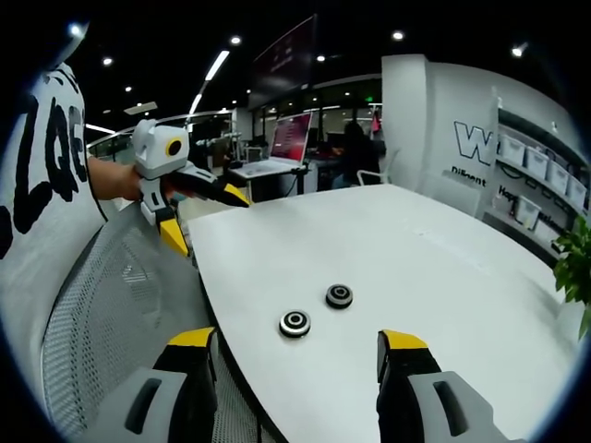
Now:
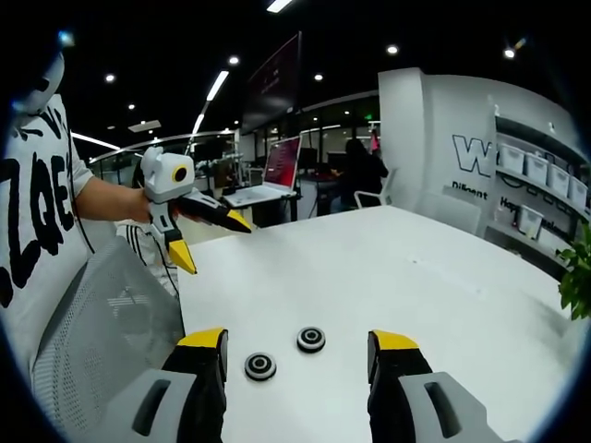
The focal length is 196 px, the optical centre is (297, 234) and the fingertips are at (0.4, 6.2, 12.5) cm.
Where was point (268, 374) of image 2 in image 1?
[303, 330]
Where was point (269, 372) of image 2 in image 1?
[304, 328]
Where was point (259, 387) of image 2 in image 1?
[292, 346]
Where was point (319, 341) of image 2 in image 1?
[348, 297]
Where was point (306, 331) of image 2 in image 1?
[334, 288]
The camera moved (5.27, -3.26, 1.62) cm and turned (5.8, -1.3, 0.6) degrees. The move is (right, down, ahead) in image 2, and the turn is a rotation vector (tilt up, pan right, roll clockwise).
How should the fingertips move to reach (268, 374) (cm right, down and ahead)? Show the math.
Match in image 1: (303, 330)
Lens distortion: too large to triangulate
Depth by eye ≈ 20.2 cm
Right of the camera ≈ -3.7 cm
Down from the camera ≈ 17.9 cm
From the fingertips = (right, down, depth) - fingertips = (-3.7, 17.9, 20.2) - (0.4, 6.2, 12.5) = (-4.1, 11.7, 7.7) cm
Between the fingers? no
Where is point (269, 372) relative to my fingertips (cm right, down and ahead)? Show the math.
Match in image 1: (304, 328)
Lens distortion: too large to triangulate
Depth by eye ≈ 20.5 cm
Right of the camera ≈ -3.6 cm
Down from the camera ≈ 17.8 cm
From the fingertips = (right, down, depth) - fingertips = (-3.6, 17.8, 20.5) - (0.4, 6.2, 12.5) = (-4.0, 11.6, 8.0) cm
Between the fingers? no
